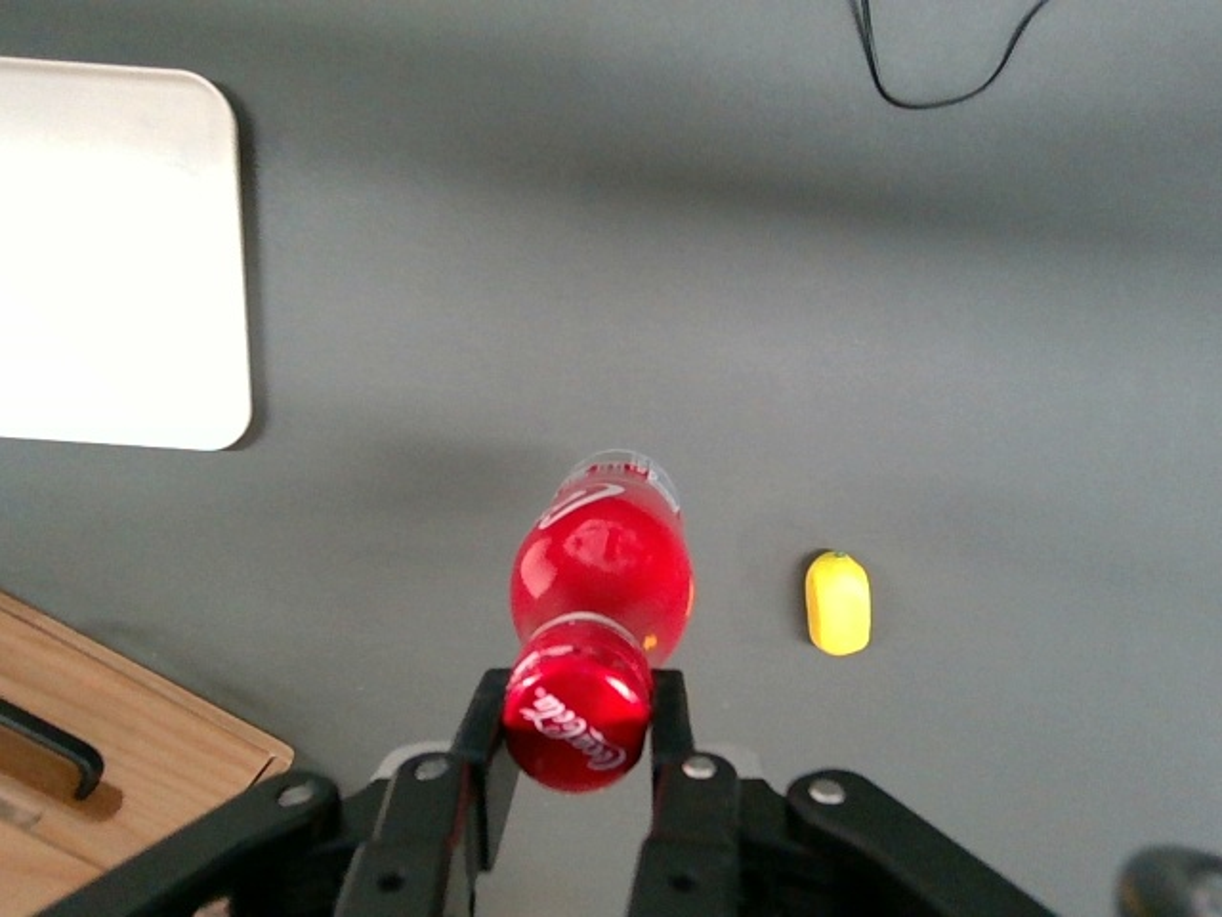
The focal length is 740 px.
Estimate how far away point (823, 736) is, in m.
0.627
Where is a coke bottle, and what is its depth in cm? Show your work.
Position in the image: (600, 583)
Edges: (510, 592), (675, 647)
Apparent span = √((675 - 510)² + (647 - 592)²) = 174 px
Physical span ≈ 4.3 cm
Depth = focal length · physical span / apparent span = 740 · 4.3 / 174 = 18.3 cm
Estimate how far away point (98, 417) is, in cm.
56.2
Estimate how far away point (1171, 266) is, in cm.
53.1
